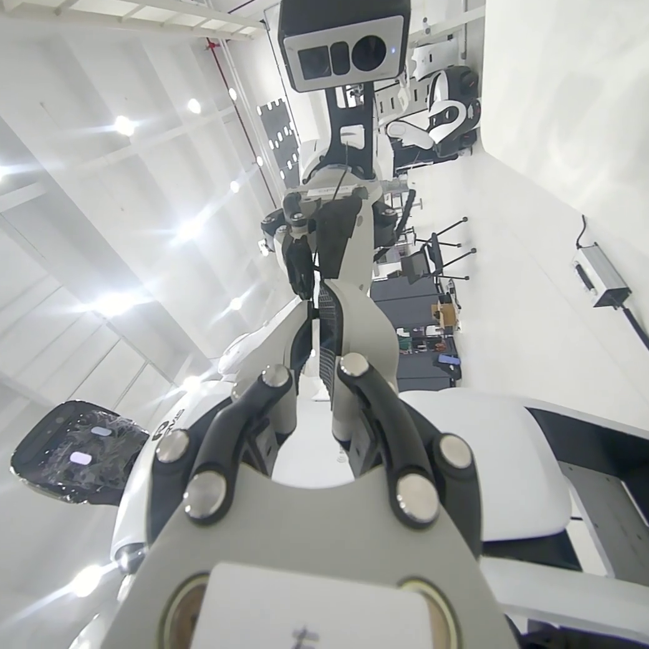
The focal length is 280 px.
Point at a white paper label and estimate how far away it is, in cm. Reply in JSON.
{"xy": [252, 606], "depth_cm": 4.6}
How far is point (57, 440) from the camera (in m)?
0.53
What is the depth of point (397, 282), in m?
4.36
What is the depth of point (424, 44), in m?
2.65
